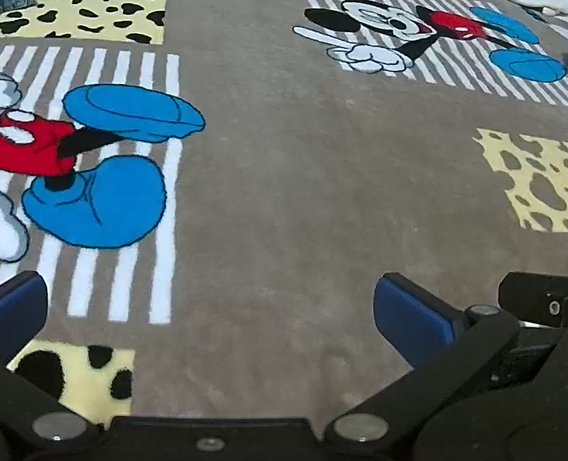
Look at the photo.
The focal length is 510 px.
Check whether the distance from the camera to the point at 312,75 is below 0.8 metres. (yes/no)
yes
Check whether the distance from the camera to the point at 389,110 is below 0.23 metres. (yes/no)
no
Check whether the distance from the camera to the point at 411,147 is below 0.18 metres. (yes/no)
no
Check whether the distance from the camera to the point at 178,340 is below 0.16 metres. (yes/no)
no
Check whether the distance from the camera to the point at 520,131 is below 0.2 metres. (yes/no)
no
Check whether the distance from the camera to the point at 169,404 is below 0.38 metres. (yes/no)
yes
